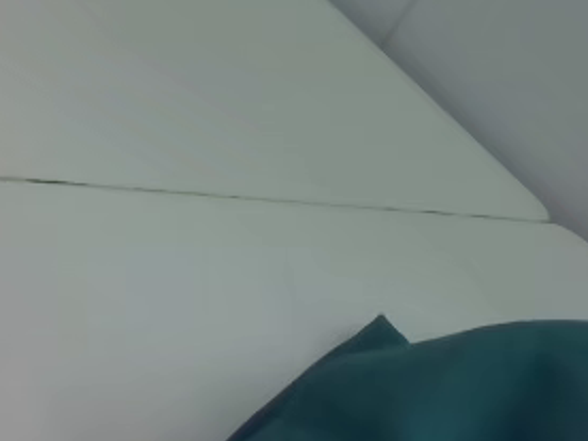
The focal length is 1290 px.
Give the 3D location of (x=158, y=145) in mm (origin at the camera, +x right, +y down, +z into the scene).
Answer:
(-60, -33, 569)

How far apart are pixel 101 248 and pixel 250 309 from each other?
2.54 inches

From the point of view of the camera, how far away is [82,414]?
37.9cm

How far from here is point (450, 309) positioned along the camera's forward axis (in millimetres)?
619

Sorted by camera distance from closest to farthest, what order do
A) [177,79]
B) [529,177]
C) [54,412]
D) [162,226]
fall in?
[54,412] < [162,226] < [177,79] < [529,177]

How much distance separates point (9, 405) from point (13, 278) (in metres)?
0.063

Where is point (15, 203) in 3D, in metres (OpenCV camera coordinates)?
(-0.098, -0.006, 0.455)

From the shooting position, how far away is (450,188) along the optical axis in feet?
2.555

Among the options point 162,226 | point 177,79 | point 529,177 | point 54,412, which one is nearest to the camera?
point 54,412

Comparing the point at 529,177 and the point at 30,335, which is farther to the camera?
the point at 529,177

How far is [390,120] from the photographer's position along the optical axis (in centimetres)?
82.4

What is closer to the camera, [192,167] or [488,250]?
[192,167]

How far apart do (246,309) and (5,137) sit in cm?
11.3

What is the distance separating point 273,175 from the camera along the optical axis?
0.623 meters

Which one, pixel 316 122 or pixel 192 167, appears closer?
pixel 192 167

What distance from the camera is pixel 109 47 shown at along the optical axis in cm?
63.0

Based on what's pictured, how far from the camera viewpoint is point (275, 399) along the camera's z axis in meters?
0.447

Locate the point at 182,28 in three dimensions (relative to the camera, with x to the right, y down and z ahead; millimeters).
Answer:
(-63, -108, 720)

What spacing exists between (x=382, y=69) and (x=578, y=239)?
0.596 ft

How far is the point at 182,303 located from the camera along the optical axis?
468 mm

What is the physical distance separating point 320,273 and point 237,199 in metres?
0.051

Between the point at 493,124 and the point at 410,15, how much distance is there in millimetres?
107

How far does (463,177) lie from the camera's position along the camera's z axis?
2.660 feet
